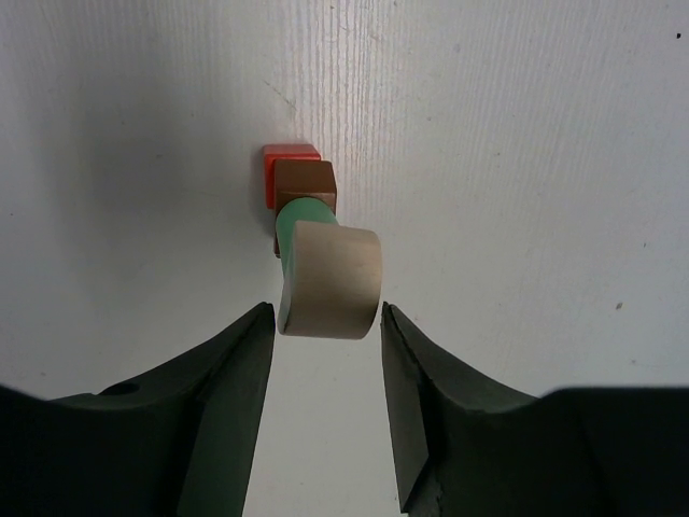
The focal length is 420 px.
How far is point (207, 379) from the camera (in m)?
0.081
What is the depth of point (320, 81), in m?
0.233
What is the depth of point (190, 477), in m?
0.071
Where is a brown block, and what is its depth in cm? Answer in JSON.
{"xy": [299, 178], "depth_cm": 20.7}
